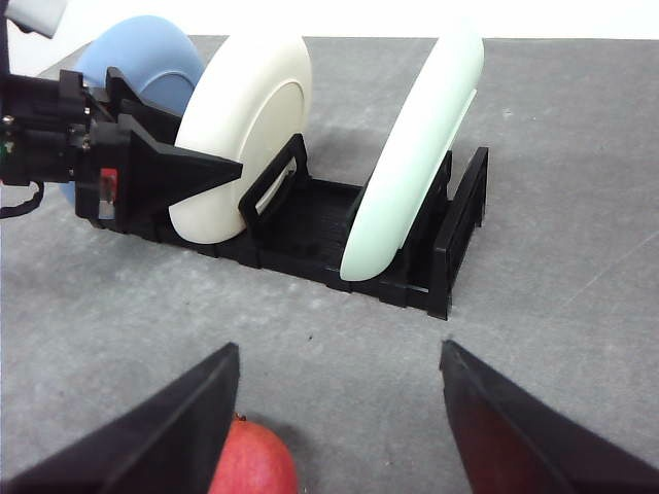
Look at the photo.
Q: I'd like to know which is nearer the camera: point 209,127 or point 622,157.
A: point 209,127
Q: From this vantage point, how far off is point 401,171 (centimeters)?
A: 25.3 centimetres
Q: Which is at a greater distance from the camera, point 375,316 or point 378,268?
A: point 375,316
